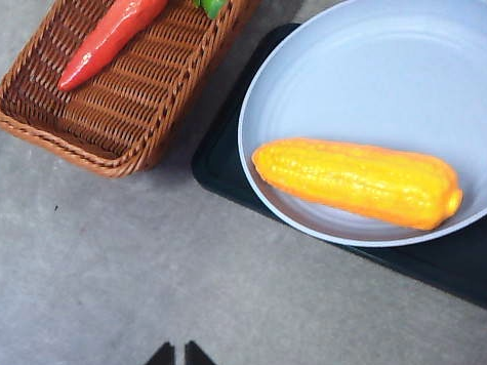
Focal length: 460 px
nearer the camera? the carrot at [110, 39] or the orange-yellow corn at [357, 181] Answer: It looks like the orange-yellow corn is nearer.
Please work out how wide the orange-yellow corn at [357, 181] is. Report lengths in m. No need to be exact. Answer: Something like 0.04 m.
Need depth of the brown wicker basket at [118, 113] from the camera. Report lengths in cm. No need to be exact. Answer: Its depth is about 44 cm.
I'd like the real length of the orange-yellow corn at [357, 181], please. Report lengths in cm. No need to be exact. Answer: That's around 13 cm.
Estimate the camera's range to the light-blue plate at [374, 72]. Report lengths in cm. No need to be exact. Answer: 35 cm.
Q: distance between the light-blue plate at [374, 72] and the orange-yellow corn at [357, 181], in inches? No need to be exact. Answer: About 5 in.
